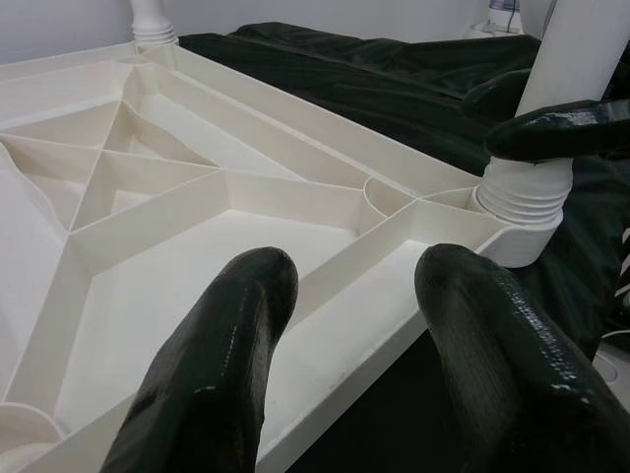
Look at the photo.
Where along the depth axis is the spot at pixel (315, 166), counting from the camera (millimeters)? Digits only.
289
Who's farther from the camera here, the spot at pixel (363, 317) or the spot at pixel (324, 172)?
spot at pixel (324, 172)
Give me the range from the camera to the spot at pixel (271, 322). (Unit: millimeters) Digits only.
79
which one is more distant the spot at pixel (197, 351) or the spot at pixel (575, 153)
spot at pixel (575, 153)
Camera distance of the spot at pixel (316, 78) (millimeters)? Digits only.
512
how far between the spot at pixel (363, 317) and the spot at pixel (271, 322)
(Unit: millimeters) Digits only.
109
